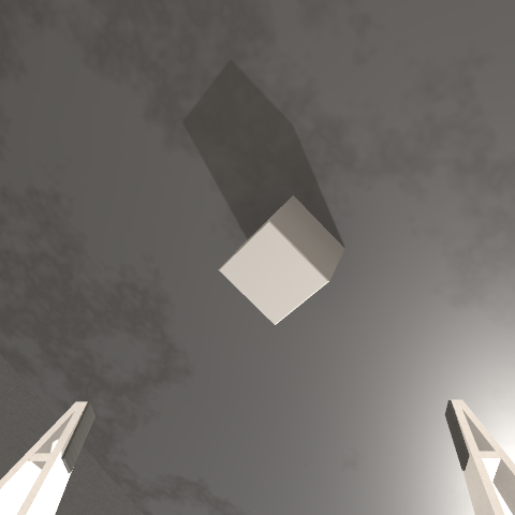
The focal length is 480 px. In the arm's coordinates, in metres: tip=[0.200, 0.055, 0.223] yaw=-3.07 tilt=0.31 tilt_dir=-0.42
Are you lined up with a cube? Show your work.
Cube: at (284, 261)
Where the gripper would land: (355, 229)
Gap right in the picture ≈ -0.030 m
Gap up in the picture ≈ -0.004 m
Picture right, in the arm's axes = (cos(yaw), sin(yaw)) = (cos(-3.07), sin(-3.07)) = (-0.997, -0.072)
Picture up, in the arm's axes = (-sin(yaw), cos(yaw)) = (0.072, -0.997)
Move = gap right · picture right + gap up · picture up = -0.030 · (-0.997, -0.072) + (-0.004) · (0.072, -0.997) = (0.030, 0.006) m
Goal = tip + move = (0.200, 0.055) + (0.030, 0.006) = (0.230, 0.061) m
Distance to move = √(0.030² + 0.006²) = 0.031 m
Lined up (within 0.02 m)? 0.031 ≥ 0.02, so no
